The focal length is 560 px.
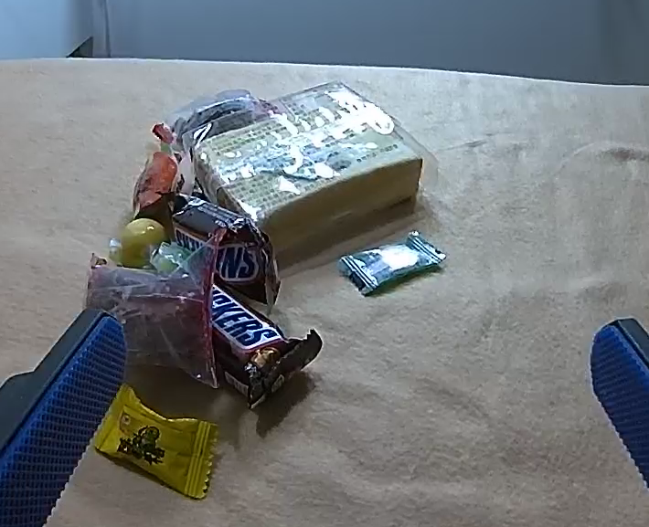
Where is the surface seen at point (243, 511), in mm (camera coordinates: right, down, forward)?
(-28, 87, 181)

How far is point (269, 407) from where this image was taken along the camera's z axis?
21.4 cm

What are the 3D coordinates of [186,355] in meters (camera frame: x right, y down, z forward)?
(-0.049, 0.034, 0.195)

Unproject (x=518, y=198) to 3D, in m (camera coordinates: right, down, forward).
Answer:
(0.113, -0.036, 0.314)

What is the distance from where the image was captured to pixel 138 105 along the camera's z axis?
396 mm

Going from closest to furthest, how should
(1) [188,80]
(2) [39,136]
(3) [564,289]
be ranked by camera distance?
(3) [564,289] → (2) [39,136] → (1) [188,80]

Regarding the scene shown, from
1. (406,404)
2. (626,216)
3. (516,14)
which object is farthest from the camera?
(516,14)

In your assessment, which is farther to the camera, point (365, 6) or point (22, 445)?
point (365, 6)

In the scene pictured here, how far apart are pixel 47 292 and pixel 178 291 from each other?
101 mm

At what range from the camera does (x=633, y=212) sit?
30.0cm

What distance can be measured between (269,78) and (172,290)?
0.924 feet

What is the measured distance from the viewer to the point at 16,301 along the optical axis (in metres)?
0.248

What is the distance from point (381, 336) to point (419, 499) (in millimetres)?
77

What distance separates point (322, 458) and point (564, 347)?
0.375ft

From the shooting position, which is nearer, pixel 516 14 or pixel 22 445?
pixel 22 445

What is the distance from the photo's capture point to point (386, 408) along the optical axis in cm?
21.3

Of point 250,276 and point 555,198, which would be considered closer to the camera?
point 250,276

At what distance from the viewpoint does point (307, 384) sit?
0.223m

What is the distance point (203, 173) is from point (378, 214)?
96 millimetres

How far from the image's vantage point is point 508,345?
0.766 ft

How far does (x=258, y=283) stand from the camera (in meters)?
0.232

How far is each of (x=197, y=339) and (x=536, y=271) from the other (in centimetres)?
16.8

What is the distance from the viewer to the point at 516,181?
325 millimetres
